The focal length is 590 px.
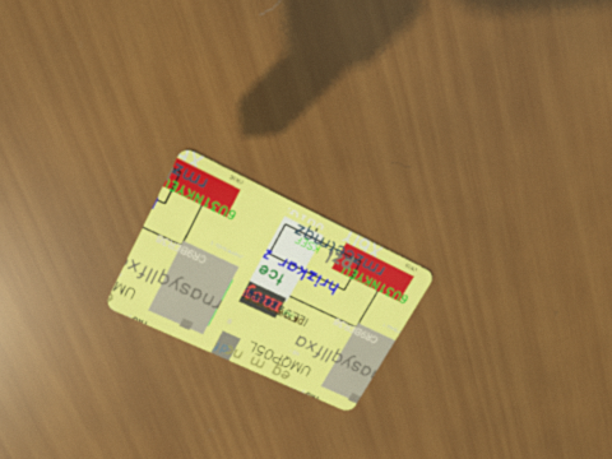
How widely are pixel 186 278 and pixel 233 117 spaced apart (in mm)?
50

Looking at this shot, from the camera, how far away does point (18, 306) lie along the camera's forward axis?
0.175 meters

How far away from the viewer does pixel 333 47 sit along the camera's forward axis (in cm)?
16.5

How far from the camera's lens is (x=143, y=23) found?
15.8 centimetres

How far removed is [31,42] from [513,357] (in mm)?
174

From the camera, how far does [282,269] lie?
18.0 cm

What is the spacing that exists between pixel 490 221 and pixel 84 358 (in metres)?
0.132

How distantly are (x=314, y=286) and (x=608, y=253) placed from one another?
95 mm

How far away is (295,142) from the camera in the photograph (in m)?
0.171

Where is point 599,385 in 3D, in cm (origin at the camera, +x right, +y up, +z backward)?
(10.0, -5.3, -20.4)

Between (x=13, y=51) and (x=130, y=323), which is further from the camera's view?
(x=130, y=323)

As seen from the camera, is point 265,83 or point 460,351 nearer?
point 265,83

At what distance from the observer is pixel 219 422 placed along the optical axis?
193mm

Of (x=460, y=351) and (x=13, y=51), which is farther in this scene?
(x=460, y=351)

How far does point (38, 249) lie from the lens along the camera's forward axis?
0.171 m

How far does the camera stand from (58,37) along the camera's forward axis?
0.157 metres

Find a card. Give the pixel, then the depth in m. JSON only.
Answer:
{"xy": [267, 283], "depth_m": 0.181}

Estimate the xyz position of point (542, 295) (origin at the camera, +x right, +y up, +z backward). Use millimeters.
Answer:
(76, -21, -193)
